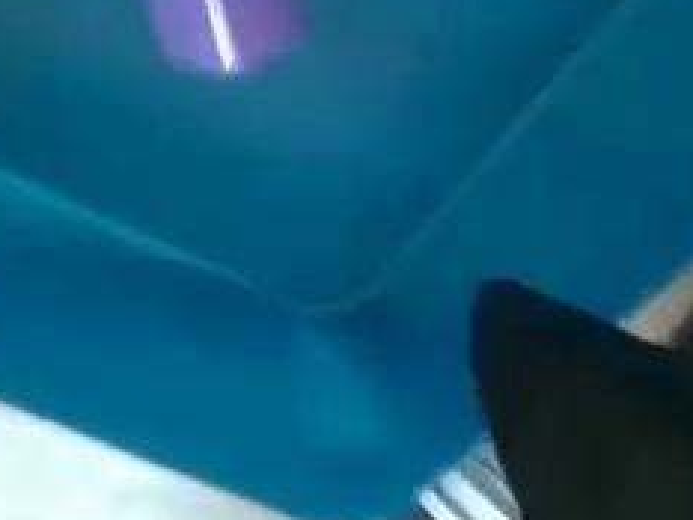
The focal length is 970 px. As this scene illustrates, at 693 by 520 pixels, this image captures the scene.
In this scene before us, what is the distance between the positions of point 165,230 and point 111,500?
63.65 inches

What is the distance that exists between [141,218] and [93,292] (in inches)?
1.15

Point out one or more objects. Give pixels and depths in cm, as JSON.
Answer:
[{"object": "dark-teal tray", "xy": [539, 75], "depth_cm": 24.7}]

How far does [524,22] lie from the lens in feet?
0.777

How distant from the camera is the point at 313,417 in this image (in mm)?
263

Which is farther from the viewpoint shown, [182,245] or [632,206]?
[182,245]

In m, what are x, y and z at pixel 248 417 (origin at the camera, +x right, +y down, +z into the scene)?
(-0.026, 0.040, 0.253)

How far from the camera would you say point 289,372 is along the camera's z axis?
0.271m

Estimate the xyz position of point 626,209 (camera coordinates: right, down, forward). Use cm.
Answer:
(6.1, -1.2, 23.3)

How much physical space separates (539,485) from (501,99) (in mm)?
164

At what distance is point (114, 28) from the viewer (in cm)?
22.9

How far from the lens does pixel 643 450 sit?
0.277 ft

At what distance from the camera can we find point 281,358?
0.892 feet

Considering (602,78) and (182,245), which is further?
(182,245)

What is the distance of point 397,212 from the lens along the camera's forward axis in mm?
273

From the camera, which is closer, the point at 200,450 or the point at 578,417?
the point at 578,417

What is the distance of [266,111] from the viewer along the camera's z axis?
249mm
